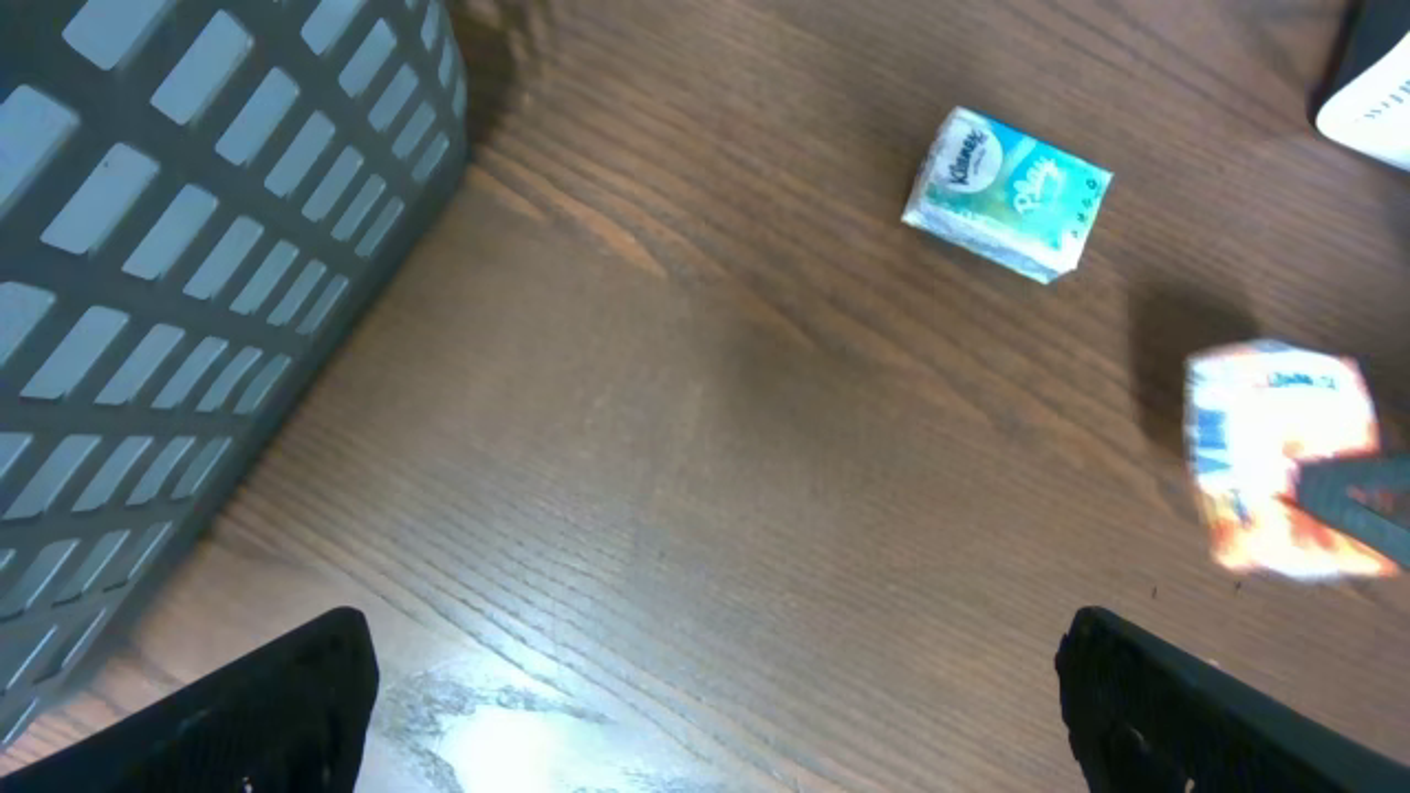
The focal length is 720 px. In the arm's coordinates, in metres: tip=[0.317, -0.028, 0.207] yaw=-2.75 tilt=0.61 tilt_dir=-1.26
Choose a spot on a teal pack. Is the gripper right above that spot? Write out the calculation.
Teal pack: pixel (1005, 197)
Going straight down, the gripper lands at: (679, 553)
Offset right in the picture ≈ 0.137 m
Offset up in the picture ≈ 0.152 m
Picture right, in the arm's axes = (cos(yaw), sin(yaw)) = (cos(-2.75), sin(-2.75)) = (-0.924, -0.382)
Picture up, in the arm's axes = (-sin(yaw), cos(yaw)) = (0.382, -0.924)
Move = offset right · picture right + offset up · picture up = 0.137 · (-0.924, -0.382) + 0.152 · (0.382, -0.924) = (-0.069, -0.193) m
Target = tip + move = (0.317, -0.028) + (-0.069, -0.193) = (0.248, -0.221) m
Length of the move = √((-0.069)² + (-0.193)²) = 0.205 m
Lined up (within 0.02 m)? 0.205 ≥ 0.02, so no
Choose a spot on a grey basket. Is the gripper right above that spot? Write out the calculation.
Grey basket: pixel (232, 133)
Going straight down, the gripper lands at: (679, 553)
Offset right in the picture ≈ -0.116 m
Offset up in the picture ≈ 0.110 m
Picture right, in the arm's axes = (cos(yaw), sin(yaw)) = (cos(-2.75), sin(-2.75)) = (-0.924, -0.382)
Picture up, in the arm's axes = (-sin(yaw), cos(yaw)) = (0.382, -0.924)
Move = offset right · picture right + offset up · picture up = -0.116 · (-0.924, -0.382) + 0.110 · (0.382, -0.924) = (0.149, -0.057) m
Target = tip + move = (0.317, -0.028) + (0.149, -0.057) = (0.466, -0.085) m
Length of the move = √(0.149² + (-0.057)²) = 0.160 m
Lined up (within 0.02 m)? 0.160 ≥ 0.02, so no
